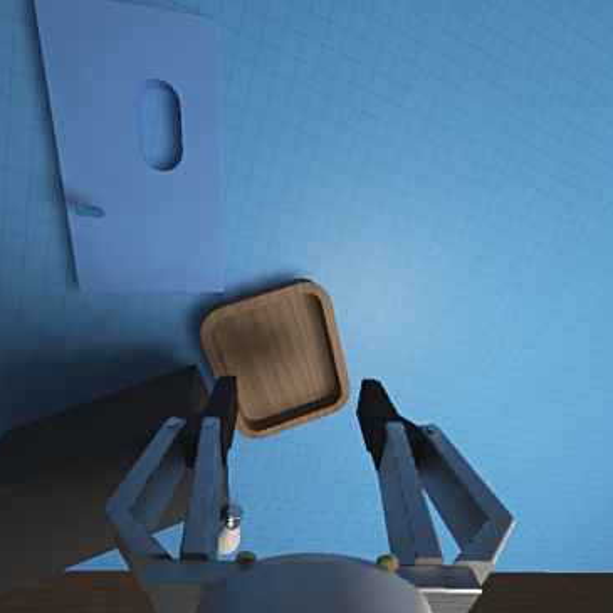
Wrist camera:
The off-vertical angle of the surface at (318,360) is 90 deg.
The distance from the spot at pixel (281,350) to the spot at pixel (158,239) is 0.100 metres.
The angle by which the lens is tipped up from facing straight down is 21 deg.
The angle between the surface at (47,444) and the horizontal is 90 deg.
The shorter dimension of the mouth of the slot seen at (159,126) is 0.021 metres.
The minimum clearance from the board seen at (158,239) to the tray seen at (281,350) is 0.007 metres.
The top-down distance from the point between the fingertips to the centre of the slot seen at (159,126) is 0.143 metres.
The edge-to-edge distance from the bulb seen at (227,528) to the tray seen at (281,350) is 0.066 metres.
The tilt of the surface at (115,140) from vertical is 90 deg.
